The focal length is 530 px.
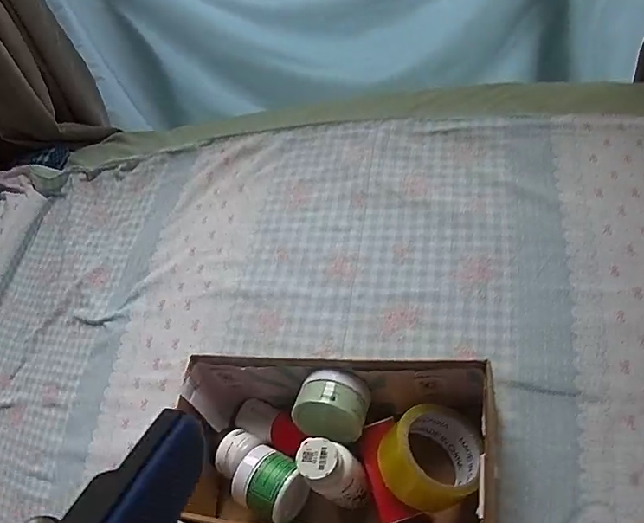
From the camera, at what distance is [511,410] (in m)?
0.502

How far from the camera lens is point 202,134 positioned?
962 mm

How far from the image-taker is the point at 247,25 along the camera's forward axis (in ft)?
3.417

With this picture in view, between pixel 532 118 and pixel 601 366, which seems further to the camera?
pixel 532 118

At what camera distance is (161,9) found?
1045 mm

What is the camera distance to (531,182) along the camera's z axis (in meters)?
0.653

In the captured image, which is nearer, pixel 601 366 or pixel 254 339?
pixel 601 366

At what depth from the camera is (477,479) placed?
0.425 meters

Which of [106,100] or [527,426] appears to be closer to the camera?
[527,426]

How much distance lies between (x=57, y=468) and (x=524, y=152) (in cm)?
79.1

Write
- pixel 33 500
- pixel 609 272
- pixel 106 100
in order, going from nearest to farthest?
1. pixel 609 272
2. pixel 33 500
3. pixel 106 100

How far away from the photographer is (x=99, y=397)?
0.690 meters

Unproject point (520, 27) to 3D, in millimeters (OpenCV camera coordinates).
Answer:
(365, -455, 897)

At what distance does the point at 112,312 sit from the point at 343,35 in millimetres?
685

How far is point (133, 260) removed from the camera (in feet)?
2.712

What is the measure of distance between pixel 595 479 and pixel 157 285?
2.092 feet

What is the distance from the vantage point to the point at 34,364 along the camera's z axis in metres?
0.778

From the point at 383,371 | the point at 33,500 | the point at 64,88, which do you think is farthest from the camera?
the point at 64,88

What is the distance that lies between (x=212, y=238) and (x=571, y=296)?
512mm

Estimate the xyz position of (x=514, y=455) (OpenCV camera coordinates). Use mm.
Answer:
(185, 193, 475)

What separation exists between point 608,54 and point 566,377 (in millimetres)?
732

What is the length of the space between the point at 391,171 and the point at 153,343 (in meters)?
0.414

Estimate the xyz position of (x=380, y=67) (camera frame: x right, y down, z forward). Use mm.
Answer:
(112, -406, 1054)
